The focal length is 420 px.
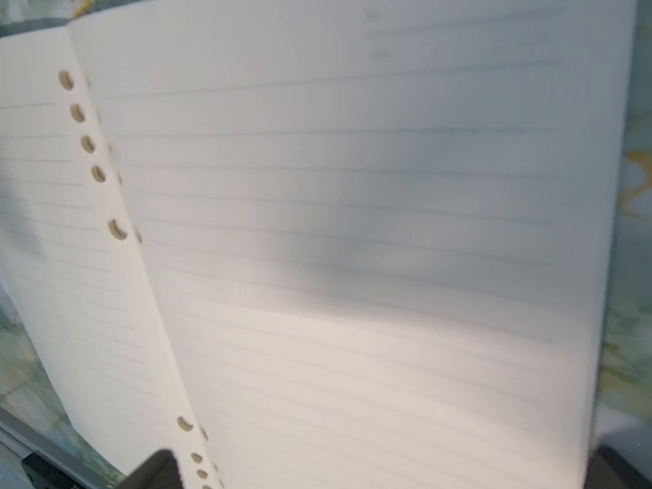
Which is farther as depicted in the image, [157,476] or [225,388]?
[225,388]

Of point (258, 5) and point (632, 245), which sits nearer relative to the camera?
point (632, 245)

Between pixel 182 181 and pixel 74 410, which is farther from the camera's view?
pixel 74 410

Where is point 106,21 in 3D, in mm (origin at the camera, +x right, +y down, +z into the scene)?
(-60, -58, 122)

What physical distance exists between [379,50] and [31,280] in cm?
21.4

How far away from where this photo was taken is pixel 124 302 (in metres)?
0.18

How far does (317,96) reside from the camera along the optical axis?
0.306 ft

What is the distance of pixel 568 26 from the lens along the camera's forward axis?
0.210 feet

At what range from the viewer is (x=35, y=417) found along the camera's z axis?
0.35 m

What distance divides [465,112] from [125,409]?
0.694ft

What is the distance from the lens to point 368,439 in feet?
0.42

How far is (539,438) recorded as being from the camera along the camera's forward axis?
0.308 feet

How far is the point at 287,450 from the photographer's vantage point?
153 millimetres

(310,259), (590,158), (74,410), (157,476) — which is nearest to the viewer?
(590,158)

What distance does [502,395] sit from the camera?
3.76 inches

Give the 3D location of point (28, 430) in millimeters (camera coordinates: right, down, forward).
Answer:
(-243, 143, 377)

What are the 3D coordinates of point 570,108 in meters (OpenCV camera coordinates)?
(0.042, -0.022, 0.068)

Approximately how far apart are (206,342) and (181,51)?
0.09 metres

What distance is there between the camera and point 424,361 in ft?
0.34

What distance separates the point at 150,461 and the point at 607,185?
10.3cm

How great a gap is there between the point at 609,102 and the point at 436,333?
0.06m

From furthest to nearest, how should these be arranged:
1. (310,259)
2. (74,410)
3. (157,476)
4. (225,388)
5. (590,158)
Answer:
(74,410) → (225,388) → (310,259) → (157,476) → (590,158)

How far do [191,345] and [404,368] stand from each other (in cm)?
8.7
